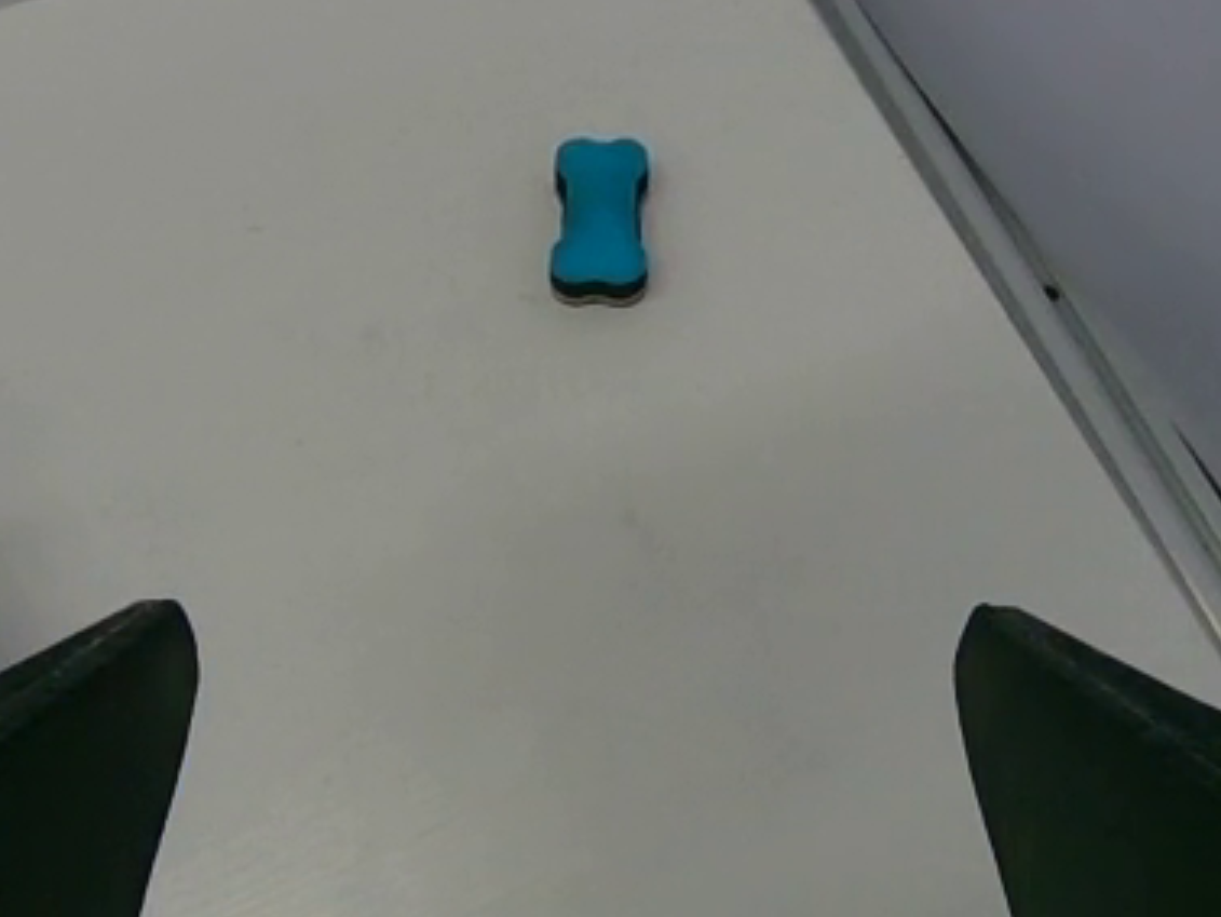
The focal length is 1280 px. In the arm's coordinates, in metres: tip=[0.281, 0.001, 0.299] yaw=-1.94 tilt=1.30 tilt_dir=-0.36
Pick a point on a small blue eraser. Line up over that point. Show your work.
Small blue eraser: pixel (600, 221)
Where the gripper would land: (590, 892)
Offset right in the image ≈ 0.005 m
Offset up in the image ≈ 0.257 m
Image right, in the arm's axes = (cos(yaw), sin(yaw)) = (cos(-1.94), sin(-1.94)) = (-0.361, -0.933)
Image up, in the arm's axes = (-sin(yaw), cos(yaw)) = (0.933, -0.361)
Move = offset right × image right + offset up × image up = 0.005 × (-0.361, -0.933) + 0.257 × (0.933, -0.361) = (0.238, -0.097) m
Target = tip + move = (0.281, 0.001) + (0.238, -0.097) = (0.519, -0.096) m
Length of the move = √(0.238² + (-0.097)²) = 0.257 m
Already lined up (within 0.02 m)? 0.257 ≥ 0.02, so no
